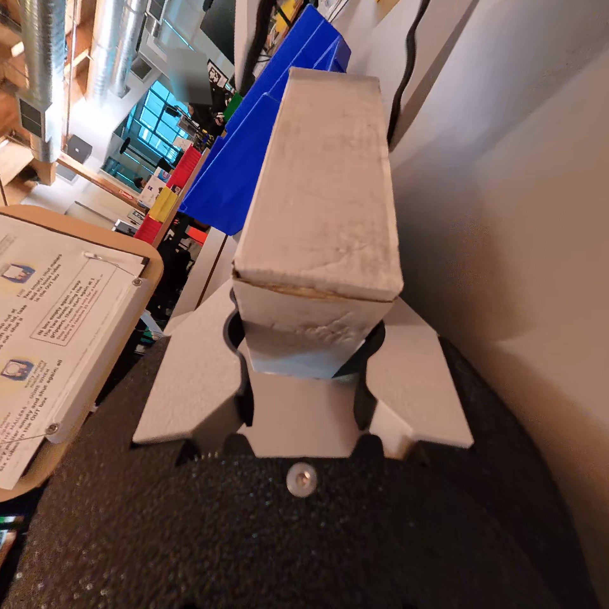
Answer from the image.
In this image, the depth of the table at (510,230) is roughly 127 mm.
From the viewpoint of this photo, the spot at (538,47) is 164 mm away.
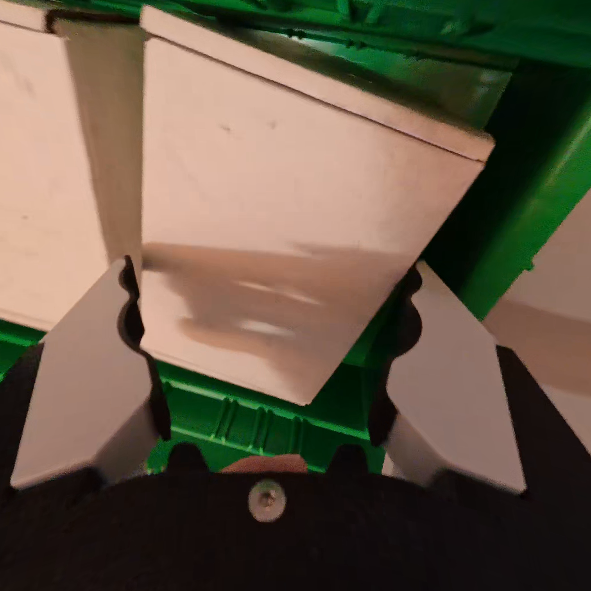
In this image, the depth of the spot at (55,81) is roughly 94 mm.
From the viewpoint of this photo, the spot at (333,433) is 203 mm away.
